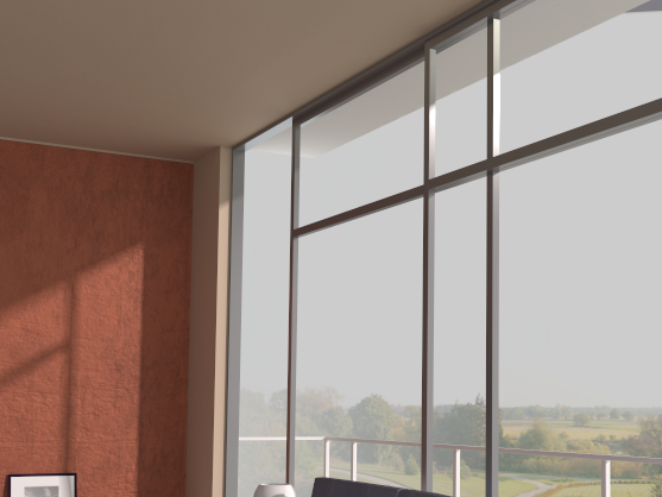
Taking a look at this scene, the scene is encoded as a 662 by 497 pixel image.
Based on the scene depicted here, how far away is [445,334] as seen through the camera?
24058 mm

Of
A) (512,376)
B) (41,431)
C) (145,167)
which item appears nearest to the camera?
(41,431)

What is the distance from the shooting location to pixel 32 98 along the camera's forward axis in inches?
261

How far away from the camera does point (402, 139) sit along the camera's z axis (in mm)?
24986

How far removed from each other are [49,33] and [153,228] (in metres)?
2.66

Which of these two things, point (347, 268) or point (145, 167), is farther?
point (347, 268)

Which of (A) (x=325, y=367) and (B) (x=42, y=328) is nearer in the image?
(B) (x=42, y=328)

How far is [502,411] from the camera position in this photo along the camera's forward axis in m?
23.5

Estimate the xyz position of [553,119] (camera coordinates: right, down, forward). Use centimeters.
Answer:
(511, -296, 2423)

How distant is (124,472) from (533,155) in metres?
4.45

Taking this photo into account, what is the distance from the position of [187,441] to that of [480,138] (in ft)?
58.2

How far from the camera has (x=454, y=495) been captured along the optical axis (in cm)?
613

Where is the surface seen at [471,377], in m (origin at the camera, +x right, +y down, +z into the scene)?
(3.20, 2.94, 23.76)

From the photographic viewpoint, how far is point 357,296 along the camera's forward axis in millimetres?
24685

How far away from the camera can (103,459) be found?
7.60 metres

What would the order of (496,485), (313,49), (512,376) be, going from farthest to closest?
(512,376) → (313,49) → (496,485)

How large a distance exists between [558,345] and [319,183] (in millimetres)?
6805

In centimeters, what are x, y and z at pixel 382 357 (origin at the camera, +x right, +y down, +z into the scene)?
(119, 252, 2432)

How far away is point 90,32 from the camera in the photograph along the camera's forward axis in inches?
215

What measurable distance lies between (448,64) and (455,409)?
18.7m

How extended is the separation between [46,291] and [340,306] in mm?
17331

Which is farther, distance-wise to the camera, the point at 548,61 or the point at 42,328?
the point at 548,61

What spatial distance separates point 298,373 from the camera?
24.7 m
